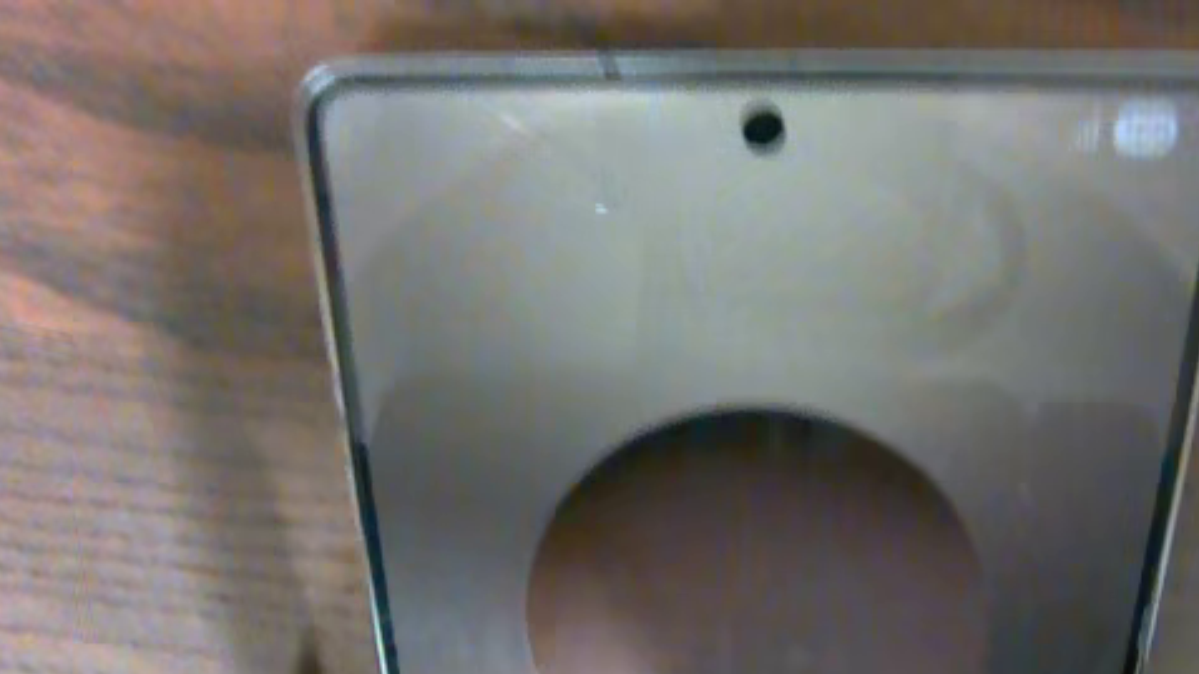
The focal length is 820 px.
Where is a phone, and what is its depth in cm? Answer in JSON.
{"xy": [770, 303], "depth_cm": 7.7}
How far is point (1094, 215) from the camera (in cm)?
7.5
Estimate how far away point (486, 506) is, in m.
0.082
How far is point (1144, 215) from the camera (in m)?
0.075
